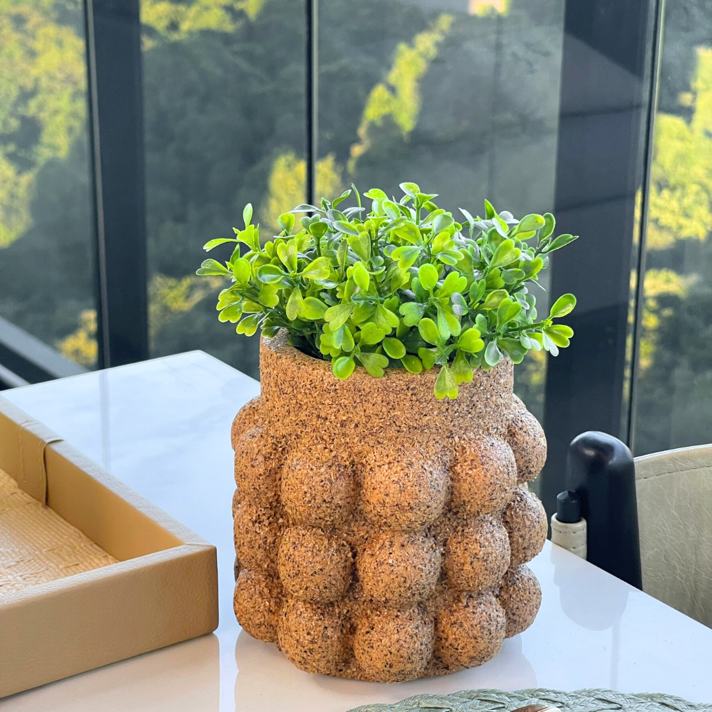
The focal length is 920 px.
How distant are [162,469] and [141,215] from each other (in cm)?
153

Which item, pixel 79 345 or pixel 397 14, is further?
pixel 79 345

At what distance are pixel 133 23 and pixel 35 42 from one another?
0.25 metres

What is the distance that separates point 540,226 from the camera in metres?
0.63

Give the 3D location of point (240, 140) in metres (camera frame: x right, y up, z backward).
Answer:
(-0.31, 0.57, -2.45)

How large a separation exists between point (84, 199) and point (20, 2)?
0.48 meters

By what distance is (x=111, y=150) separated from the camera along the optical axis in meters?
2.36

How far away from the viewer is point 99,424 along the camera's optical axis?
1.13m

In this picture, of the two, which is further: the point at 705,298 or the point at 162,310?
the point at 162,310

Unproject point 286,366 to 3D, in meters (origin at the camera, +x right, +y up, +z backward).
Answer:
(-0.05, -0.01, -0.63)

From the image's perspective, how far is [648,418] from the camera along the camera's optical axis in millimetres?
1687

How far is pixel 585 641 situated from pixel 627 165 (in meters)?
1.05

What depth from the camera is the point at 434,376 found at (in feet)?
1.98

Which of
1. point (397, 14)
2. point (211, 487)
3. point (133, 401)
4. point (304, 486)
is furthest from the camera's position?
point (397, 14)

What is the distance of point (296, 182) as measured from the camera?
248 centimetres

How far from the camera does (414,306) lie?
0.57 metres

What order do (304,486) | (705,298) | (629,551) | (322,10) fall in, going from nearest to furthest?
(304,486)
(629,551)
(705,298)
(322,10)

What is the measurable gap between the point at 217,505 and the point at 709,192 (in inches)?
39.1

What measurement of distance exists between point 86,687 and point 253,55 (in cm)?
205

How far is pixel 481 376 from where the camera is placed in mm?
618

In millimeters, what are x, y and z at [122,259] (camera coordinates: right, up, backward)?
(-619, 256, -2428)

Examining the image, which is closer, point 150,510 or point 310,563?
point 310,563

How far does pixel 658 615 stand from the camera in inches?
30.1
